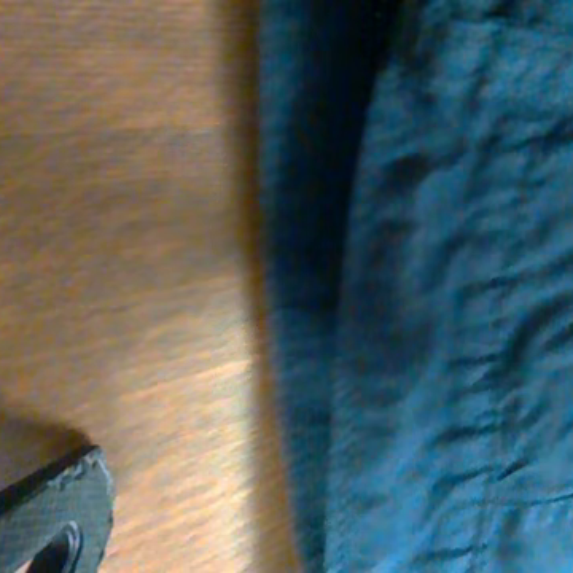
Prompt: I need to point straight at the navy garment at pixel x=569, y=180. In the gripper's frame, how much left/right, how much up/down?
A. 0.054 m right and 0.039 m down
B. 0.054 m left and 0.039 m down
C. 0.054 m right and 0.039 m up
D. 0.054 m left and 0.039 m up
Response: C. 0.054 m right and 0.039 m up

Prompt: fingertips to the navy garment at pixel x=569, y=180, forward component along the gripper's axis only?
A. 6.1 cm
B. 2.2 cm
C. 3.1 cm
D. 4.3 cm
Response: A. 6.1 cm

